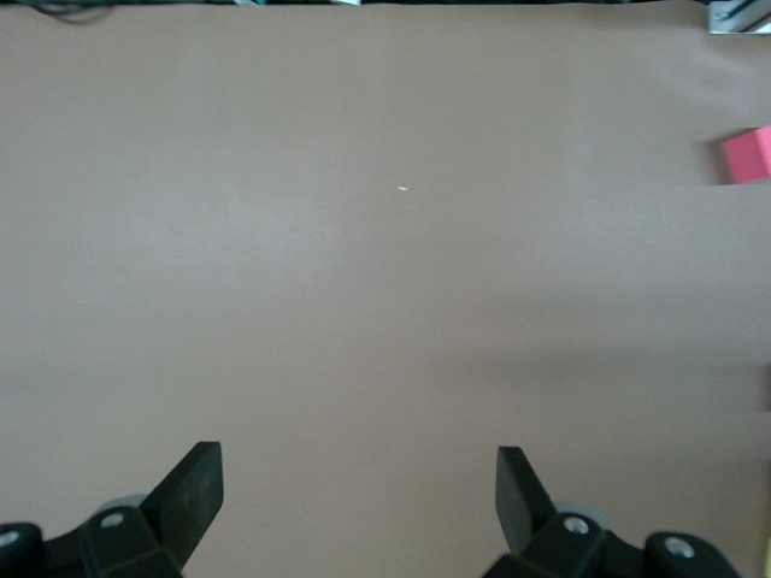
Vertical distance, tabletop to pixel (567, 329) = 0.0 cm
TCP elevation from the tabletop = 48.0 cm
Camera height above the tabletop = 63.9 cm
